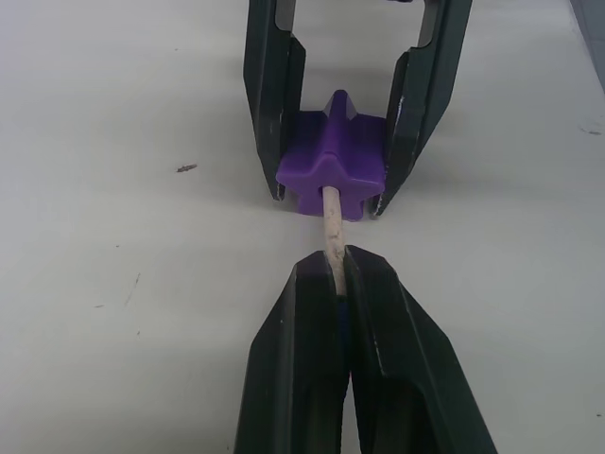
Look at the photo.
### Which of pixel 300,280 and pixel 151,299 is the camera farther from?
pixel 151,299

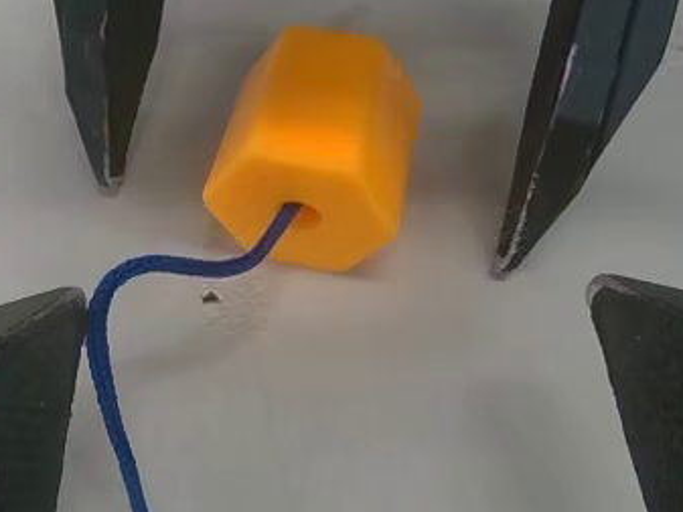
### Which of pixel 647,290 and pixel 337,377 is the camera farther from?
pixel 337,377

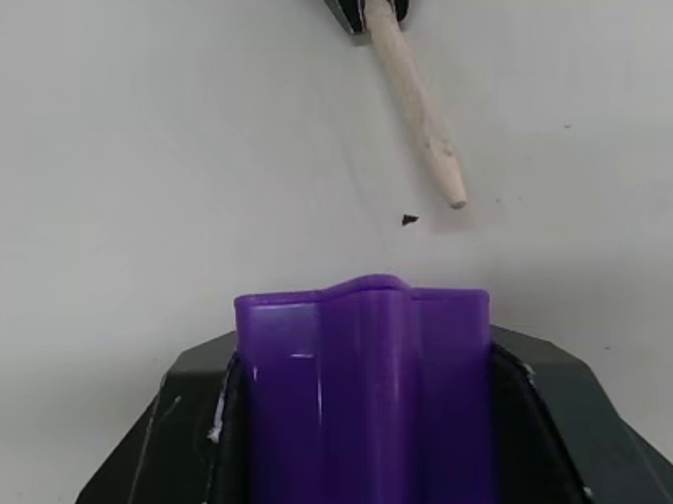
### Which of pixel 525,412 and pixel 236,101 is the camera farther from?
pixel 236,101

